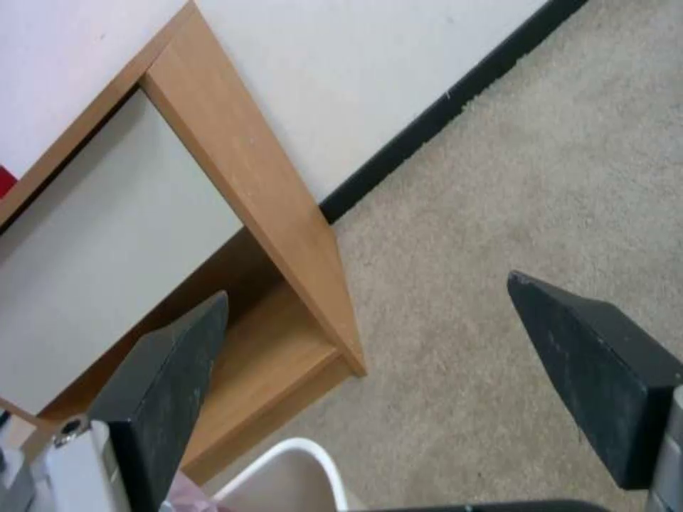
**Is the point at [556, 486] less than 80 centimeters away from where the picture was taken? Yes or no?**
Yes

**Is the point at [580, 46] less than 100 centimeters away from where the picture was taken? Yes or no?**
Yes

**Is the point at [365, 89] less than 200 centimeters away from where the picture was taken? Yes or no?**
Yes

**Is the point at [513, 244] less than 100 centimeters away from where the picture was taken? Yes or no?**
Yes

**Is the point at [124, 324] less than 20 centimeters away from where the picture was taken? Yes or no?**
No

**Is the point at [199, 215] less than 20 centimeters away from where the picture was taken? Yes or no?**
No

